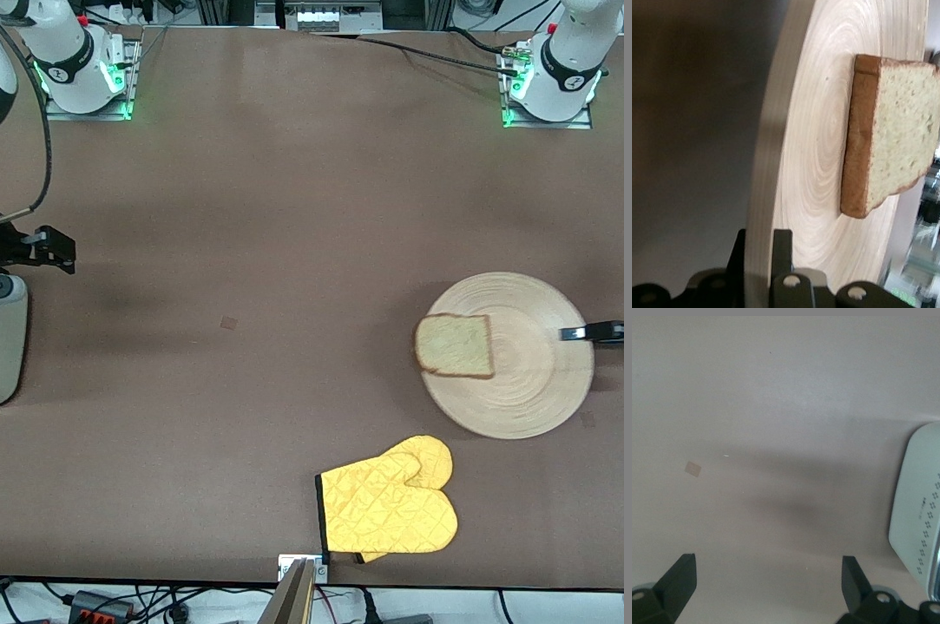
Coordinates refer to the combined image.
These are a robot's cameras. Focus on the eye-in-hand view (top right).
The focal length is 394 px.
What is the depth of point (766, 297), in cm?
12.0
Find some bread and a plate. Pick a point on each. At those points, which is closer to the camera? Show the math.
Bread: pixel (894, 130), depth: about 29.6 cm
Plate: pixel (818, 110), depth: about 22.0 cm
Comparison: 22.0 < 29.6
Closer: plate
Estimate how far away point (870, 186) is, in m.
0.282
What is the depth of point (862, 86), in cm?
26.6
